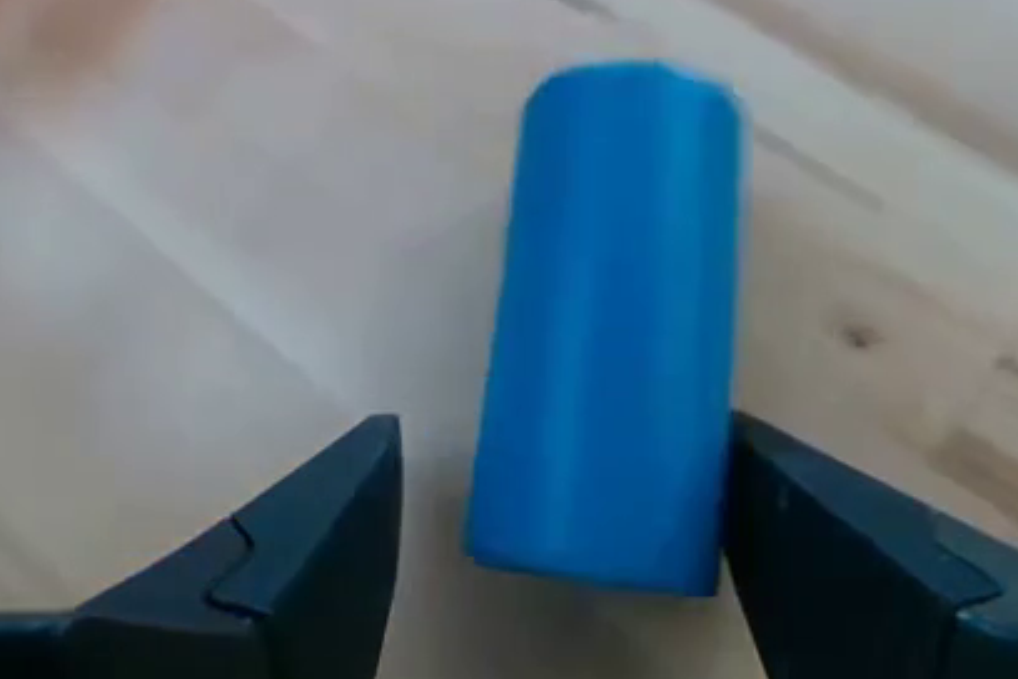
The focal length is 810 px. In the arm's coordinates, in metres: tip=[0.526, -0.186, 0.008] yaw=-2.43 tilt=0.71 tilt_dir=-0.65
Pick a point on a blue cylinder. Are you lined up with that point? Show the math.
Blue cylinder: pixel (612, 320)
Spot straight below the gripper: (568, 445)
Offset right in the picture ~ 0.007 m
Offset up in the picture ~ 0.013 m
Picture right, in the arm's axes = (cos(yaw), sin(yaw)) = (cos(-2.43), sin(-2.43)) = (-0.757, -0.653)
Picture up, in the arm's axes = (-sin(yaw), cos(yaw)) = (0.653, -0.757)
Move = offset right * picture right + offset up * picture up = 0.007 * (-0.757, -0.653) + 0.013 * (0.653, -0.757) = (0.003, -0.014) m
Goal = tip + move = (0.526, -0.186) + (0.003, -0.014) = (0.529, -0.200) m
Length of the move = sqrt(0.003**2 + (-0.014)**2) = 0.014 m
Lined up (within 0.02 m)? 0.014 < 0.02, so yes
